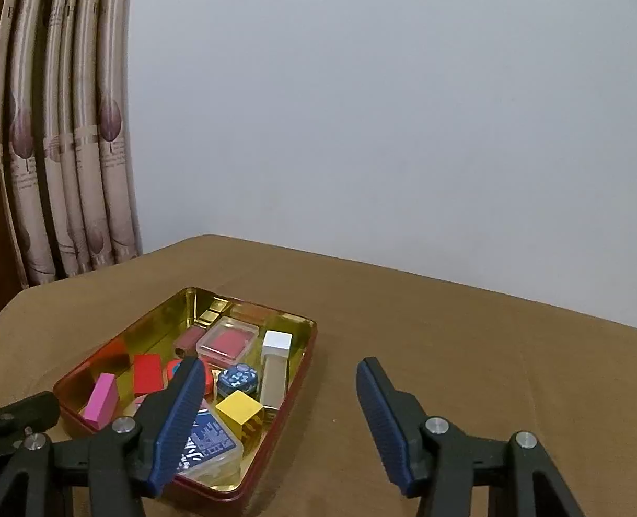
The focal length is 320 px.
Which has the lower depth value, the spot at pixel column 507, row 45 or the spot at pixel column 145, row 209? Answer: The spot at pixel column 507, row 45.
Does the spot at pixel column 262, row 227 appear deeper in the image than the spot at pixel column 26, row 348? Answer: Yes.
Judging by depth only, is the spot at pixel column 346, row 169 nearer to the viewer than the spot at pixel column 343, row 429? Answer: No.
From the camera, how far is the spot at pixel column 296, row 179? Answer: 71.3 centimeters.
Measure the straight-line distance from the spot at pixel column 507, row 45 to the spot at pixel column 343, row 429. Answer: 70.0 centimeters.
